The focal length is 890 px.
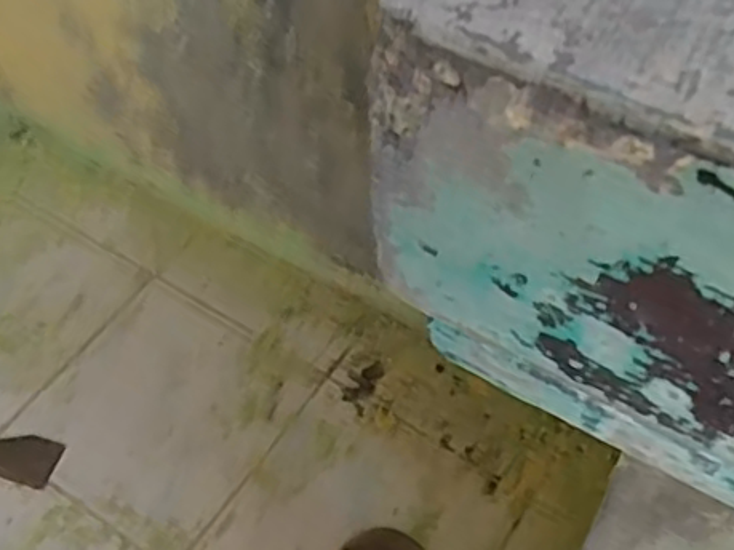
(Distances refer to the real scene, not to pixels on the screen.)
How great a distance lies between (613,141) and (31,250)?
4.362ft

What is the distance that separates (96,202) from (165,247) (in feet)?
0.492

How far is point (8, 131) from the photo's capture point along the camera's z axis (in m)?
1.438

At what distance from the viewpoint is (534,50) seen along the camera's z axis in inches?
4.73

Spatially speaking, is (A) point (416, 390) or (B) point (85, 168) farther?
(B) point (85, 168)

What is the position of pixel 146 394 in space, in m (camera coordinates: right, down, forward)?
(-0.287, 0.155, 1.168)

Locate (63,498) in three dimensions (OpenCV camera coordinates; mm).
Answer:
(-367, 269, 1084)

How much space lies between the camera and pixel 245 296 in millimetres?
1254

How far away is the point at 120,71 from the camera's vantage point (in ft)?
3.942

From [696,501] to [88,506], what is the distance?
95.0 cm

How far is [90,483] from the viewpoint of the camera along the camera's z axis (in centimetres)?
109.5

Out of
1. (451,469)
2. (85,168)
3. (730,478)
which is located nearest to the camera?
(730,478)

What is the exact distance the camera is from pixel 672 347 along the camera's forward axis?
14.0cm

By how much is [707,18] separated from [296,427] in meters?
1.041

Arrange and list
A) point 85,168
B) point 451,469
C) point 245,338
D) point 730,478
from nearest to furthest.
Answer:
point 730,478, point 451,469, point 245,338, point 85,168

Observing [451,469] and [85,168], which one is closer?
[451,469]

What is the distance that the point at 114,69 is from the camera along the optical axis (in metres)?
1.204

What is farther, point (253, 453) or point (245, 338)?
point (245, 338)

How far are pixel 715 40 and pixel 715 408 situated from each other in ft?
0.198

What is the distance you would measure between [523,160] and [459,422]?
996 mm

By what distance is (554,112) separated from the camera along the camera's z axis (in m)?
0.120

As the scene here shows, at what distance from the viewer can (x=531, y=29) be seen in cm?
12.2

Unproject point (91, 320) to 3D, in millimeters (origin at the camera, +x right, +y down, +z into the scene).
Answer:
(-385, 64, 1256)
